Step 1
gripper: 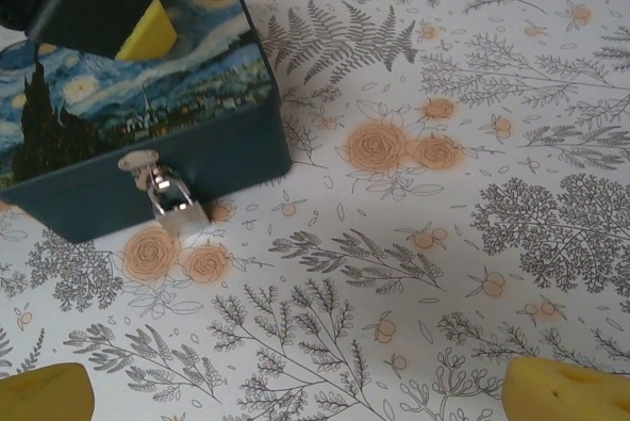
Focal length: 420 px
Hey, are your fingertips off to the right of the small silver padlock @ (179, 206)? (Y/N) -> Y
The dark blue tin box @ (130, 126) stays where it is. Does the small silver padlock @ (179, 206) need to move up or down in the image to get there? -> up
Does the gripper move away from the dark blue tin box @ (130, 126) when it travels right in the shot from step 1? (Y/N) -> Y
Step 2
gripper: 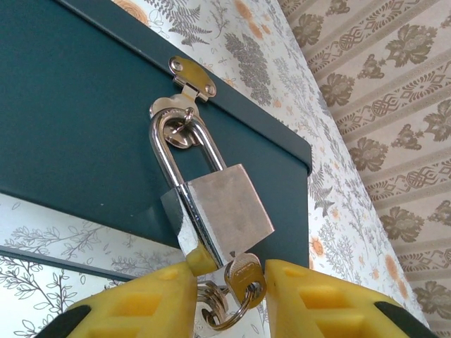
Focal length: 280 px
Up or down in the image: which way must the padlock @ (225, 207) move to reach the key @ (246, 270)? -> down
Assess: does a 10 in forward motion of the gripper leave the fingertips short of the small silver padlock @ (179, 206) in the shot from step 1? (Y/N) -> N
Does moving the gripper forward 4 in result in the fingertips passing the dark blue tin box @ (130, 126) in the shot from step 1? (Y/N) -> N
